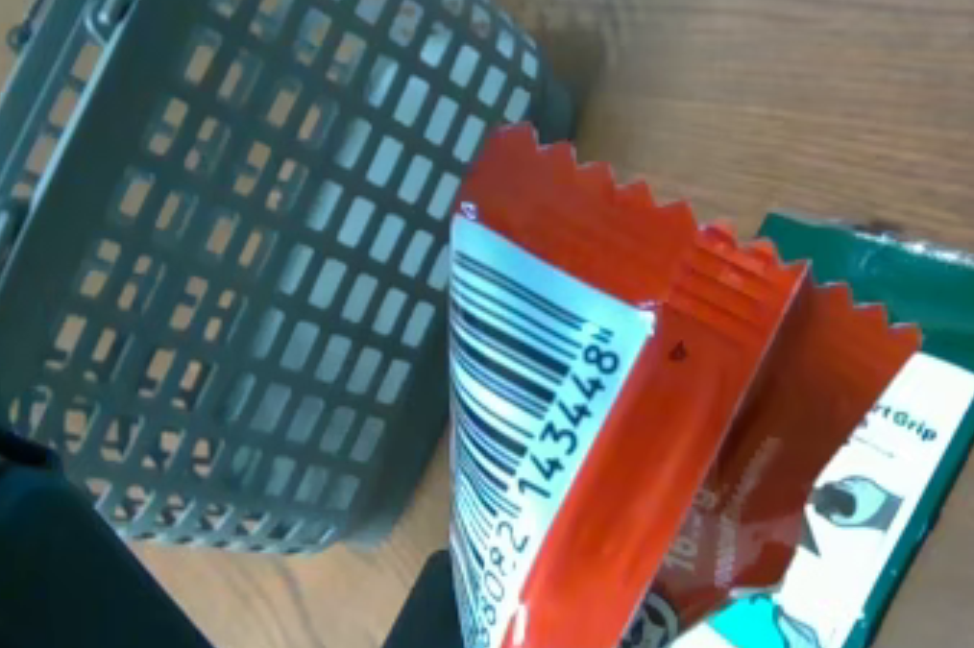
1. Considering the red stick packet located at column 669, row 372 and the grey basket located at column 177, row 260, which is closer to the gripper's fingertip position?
red stick packet
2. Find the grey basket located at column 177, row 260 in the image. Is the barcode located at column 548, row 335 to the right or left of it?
right
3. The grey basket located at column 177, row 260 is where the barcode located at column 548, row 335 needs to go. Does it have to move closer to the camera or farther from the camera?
farther
